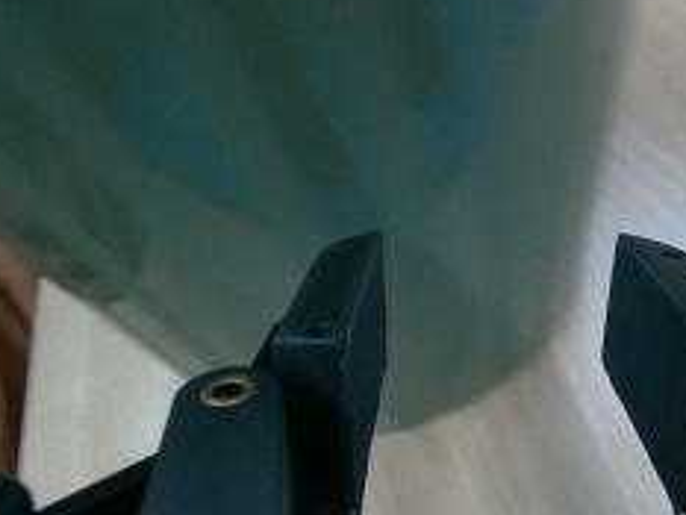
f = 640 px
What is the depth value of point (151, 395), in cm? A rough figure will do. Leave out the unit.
23
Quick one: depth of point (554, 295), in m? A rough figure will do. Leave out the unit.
0.19
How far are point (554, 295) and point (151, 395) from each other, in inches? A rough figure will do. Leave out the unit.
6
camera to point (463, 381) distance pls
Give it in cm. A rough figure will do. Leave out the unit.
19
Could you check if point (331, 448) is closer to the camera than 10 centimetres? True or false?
true
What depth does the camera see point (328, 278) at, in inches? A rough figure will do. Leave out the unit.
3
